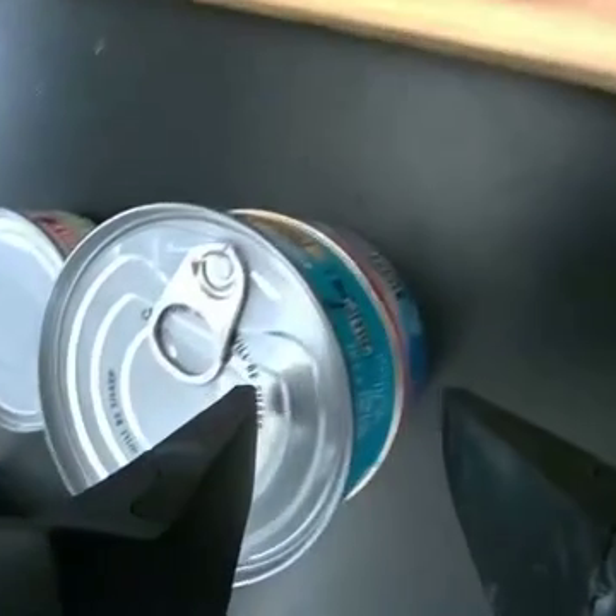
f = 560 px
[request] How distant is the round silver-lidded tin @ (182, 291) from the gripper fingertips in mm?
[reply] Around 40 millimetres
